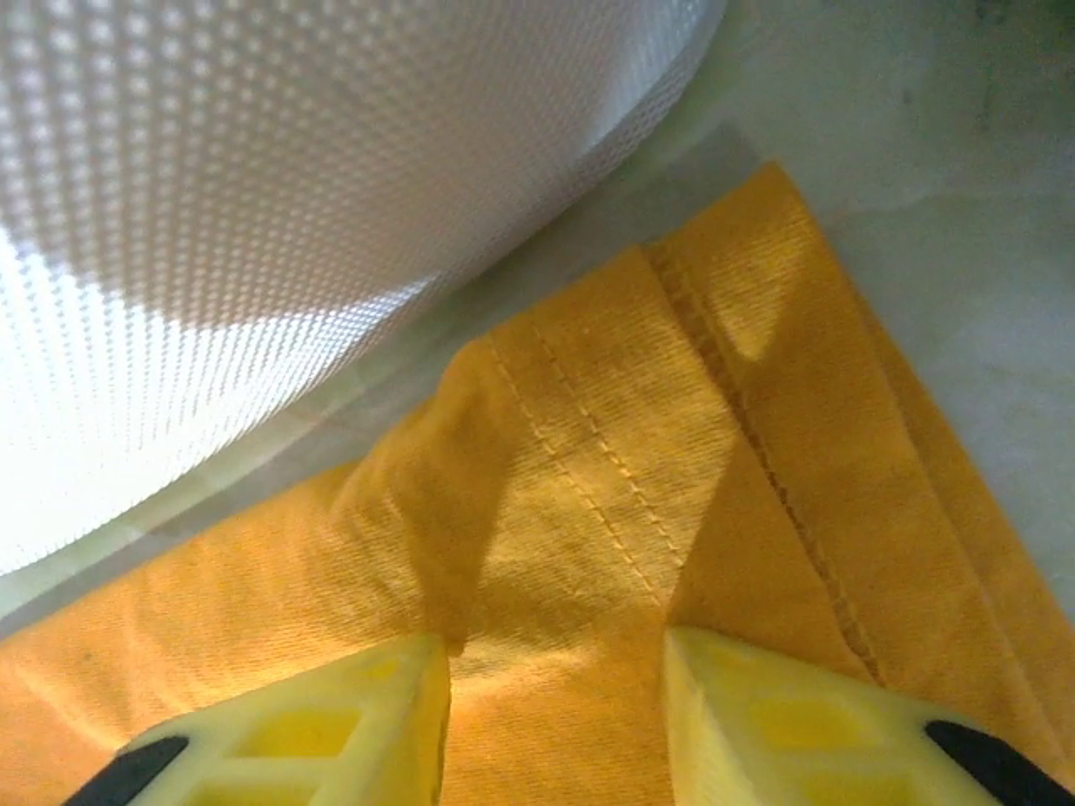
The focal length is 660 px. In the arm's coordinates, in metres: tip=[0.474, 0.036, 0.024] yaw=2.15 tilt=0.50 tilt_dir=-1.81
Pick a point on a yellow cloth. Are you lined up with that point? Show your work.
Yellow cloth: at (696, 440)
Where the gripper would land: (554, 660)
Error right in the picture ≈ 0.021 m
Error up in the picture ≈ 0.033 m
Picture right, in the arm's axes = (cos(yaw), sin(yaw)) = (cos(2.15), sin(2.15)) = (-0.547, 0.837)
Picture up, in the arm's axes = (-sin(yaw), cos(yaw)) = (-0.837, -0.547)
Move = error right × picture right + error up × picture up = 0.021 × (-0.547, 0.837) + 0.033 × (-0.837, -0.547) = (-0.039, 0.000) m
Target = tip + move = (0.474, 0.036) + (-0.039, 0.000) = (0.435, 0.036) m
Length of the move = √((-0.039)² + 0.000²) = 0.039 m
Lined up (within 0.02 m)? 0.039 ≥ 0.02, so no
